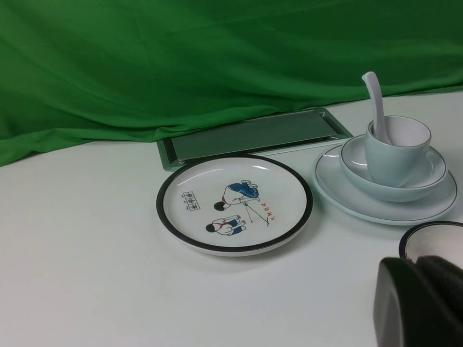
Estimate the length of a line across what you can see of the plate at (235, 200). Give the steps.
Actual size ≈ 18.6 cm
Opposite edges: (158, 212), (312, 200)
Size in pixels = √((312 - 158)² + (212 - 200)²) = 154 px
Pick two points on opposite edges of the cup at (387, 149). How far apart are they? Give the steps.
Actual size ≈ 6.9 cm
Opposite edges: (364, 143), (422, 158)
Size in pixels = √((422 - 364)² + (158 - 143)²) = 60 px
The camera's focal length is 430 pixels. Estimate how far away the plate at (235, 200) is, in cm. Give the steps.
Distance = focal length · actual size / size in pixels = 430 · 18.6 / 154 = 51.9 cm
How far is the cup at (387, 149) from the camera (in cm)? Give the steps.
Distance = focal length · actual size / size in pixels = 430 · 6.9 / 60 = 49.5 cm
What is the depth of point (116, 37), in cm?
61.7
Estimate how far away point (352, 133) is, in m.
0.703
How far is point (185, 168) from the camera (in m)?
0.583
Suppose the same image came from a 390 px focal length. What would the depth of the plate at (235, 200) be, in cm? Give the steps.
Distance = focal length · actual size / size in pixels = 390 · 18.6 / 154 = 47.1 cm
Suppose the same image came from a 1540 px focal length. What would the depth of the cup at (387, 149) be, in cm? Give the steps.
Distance = focal length · actual size / size in pixels = 1540 · 6.9 / 60 = 177.1 cm
